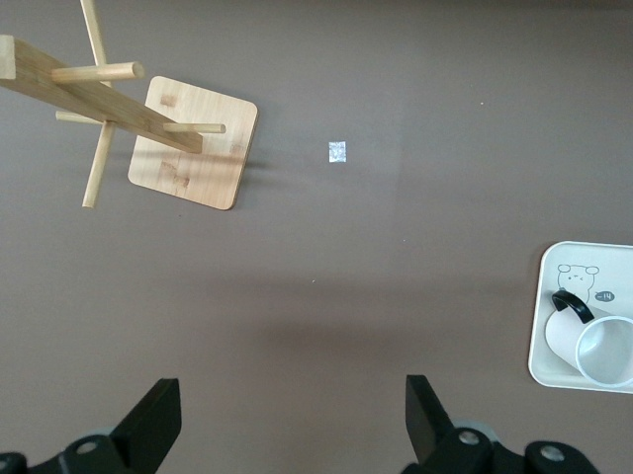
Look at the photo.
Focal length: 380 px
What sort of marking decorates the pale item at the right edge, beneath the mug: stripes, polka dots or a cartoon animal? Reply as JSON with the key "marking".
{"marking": "cartoon animal"}
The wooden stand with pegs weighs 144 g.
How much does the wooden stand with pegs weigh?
144 g
How far into the scene is the small scrap located at column 338, row 151, counting from the camera?
55.4 cm
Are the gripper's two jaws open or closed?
Open, jaws spread apart
What depth does the camera see the rack located at column 193, row 155 at?
55.4 cm
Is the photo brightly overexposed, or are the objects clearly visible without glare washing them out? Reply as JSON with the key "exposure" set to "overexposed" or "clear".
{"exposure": "clear"}
